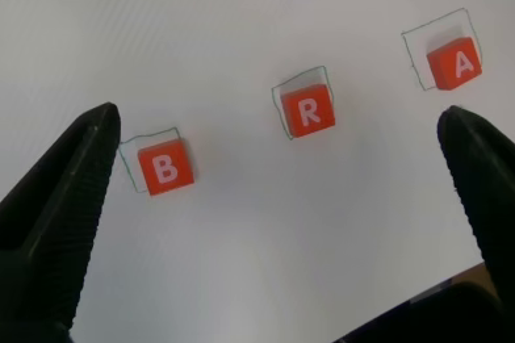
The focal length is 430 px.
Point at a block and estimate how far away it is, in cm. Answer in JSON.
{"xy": [164, 160], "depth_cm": 27.0}
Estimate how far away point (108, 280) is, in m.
0.288
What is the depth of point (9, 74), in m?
0.257
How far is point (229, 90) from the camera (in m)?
0.287
